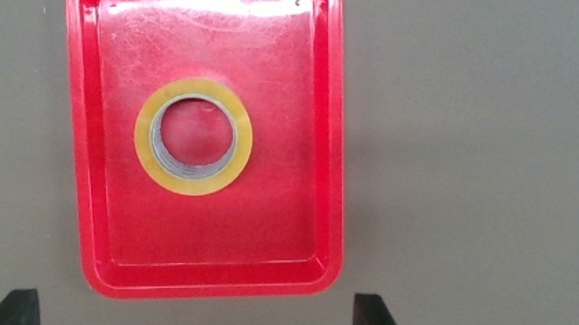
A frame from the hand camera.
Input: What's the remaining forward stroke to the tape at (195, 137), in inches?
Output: About 15.3 inches
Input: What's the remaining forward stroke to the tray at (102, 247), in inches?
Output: About 14.7 inches
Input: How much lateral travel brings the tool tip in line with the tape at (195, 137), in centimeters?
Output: 2.8 centimeters to the left
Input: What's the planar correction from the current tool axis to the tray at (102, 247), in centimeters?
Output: 12.3 centimeters to the left, 12.3 centimeters down
